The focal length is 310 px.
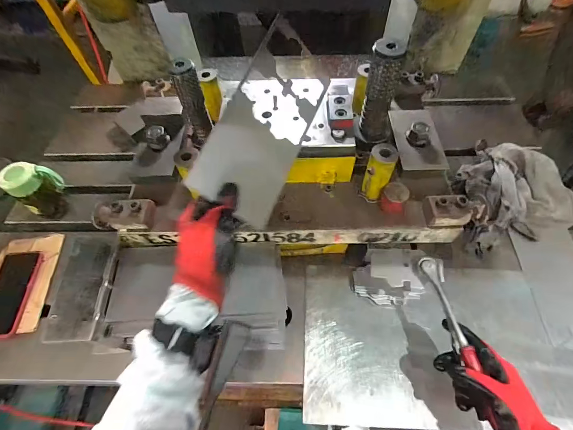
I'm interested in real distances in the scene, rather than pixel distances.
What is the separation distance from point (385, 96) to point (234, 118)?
239mm

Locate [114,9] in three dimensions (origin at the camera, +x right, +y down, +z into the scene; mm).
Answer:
(-159, -191, 286)

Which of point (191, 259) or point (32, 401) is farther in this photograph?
point (32, 401)

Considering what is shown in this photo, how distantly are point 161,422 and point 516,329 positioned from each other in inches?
23.09

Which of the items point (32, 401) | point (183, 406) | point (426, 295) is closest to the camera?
point (183, 406)

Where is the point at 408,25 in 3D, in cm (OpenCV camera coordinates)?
(33.7, -52.6, 84.0)

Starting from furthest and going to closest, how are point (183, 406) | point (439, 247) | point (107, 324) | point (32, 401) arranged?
point (32, 401), point (439, 247), point (107, 324), point (183, 406)

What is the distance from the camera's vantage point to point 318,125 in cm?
50.0

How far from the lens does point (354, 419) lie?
1.556 ft

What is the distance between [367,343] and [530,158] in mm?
519

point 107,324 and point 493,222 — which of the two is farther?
point 493,222

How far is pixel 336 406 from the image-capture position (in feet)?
1.585

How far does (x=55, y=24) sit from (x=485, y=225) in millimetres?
1264

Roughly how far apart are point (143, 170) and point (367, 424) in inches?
22.39

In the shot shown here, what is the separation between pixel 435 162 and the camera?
1.770 ft

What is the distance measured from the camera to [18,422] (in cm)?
102.8

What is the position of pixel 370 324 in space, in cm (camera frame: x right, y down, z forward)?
(15.0, 19.5, 54.1)

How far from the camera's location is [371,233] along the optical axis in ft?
1.673

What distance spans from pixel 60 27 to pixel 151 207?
0.812 m

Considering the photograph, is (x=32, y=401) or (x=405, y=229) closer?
(x=405, y=229)

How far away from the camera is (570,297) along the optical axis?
1.826ft

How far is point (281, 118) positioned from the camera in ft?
1.712

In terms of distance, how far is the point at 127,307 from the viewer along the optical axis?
50.4 cm
